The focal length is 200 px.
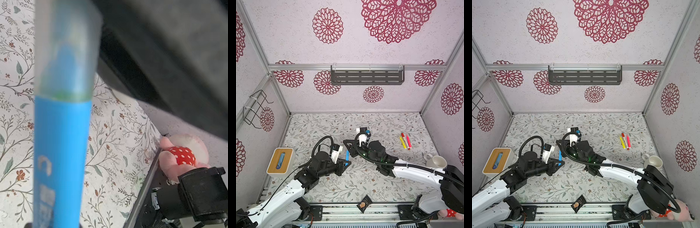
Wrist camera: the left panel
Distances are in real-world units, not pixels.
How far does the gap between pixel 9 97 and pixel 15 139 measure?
78mm

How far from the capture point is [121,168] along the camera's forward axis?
1.531 feet

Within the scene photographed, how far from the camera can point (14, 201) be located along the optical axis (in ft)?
0.78

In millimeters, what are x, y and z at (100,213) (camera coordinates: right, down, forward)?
(-26, 165, 353)

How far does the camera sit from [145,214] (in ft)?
1.42

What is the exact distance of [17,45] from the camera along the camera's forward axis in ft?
1.28

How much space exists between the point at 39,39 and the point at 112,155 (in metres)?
0.43

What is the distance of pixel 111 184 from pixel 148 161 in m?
0.19

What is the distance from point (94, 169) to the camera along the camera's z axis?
1.288ft

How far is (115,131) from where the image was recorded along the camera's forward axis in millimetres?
520

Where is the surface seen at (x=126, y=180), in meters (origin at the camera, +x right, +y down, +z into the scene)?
(0.022, 0.137, 0.454)

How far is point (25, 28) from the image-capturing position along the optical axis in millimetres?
440

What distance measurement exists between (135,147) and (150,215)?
162 mm

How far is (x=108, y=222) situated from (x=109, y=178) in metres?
0.08

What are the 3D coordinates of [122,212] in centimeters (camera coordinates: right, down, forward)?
(1.3, 18.0, 39.7)

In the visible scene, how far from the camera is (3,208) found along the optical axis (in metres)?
0.22

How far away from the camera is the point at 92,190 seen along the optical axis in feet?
1.19
